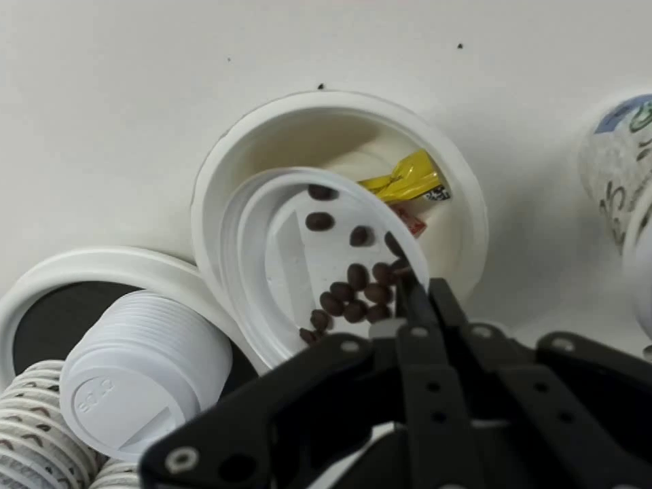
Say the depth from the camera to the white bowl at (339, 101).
0.224 meters
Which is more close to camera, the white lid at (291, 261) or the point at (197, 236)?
The white lid at (291, 261)
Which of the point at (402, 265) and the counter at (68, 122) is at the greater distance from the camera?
The counter at (68, 122)
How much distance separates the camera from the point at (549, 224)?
0.292 meters
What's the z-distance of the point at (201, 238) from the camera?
0.267 meters
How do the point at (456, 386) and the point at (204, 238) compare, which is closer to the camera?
The point at (456, 386)
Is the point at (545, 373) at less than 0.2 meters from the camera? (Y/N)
Y
